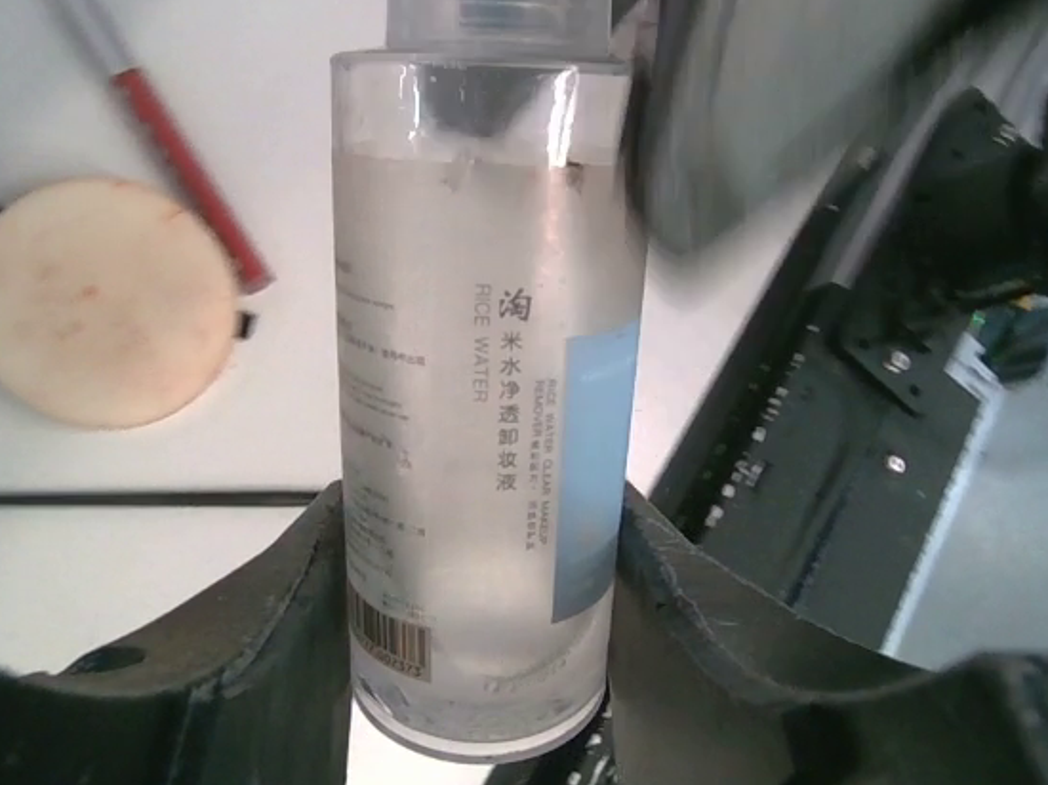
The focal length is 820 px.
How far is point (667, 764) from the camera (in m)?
0.09
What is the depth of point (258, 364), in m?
0.32
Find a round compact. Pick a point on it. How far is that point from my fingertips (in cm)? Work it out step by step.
Where the fingertips would meet: pixel (485, 497), depth ≈ 14.9 cm
Round compact: pixel (100, 282), depth ≈ 28.3 cm
Ahead = object depth - fingertip depth = 28.3 - 14.9 = 13.4 cm
Right of the fingertips ≈ -13.5 cm
Down from the fingertips ≈ -5.8 cm
Straight-line distance = √(ahead² + right² + down²) = √(13.4² + (-13.5)² + (-5.8)²) = 19.9 cm
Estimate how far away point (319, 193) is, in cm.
33.8
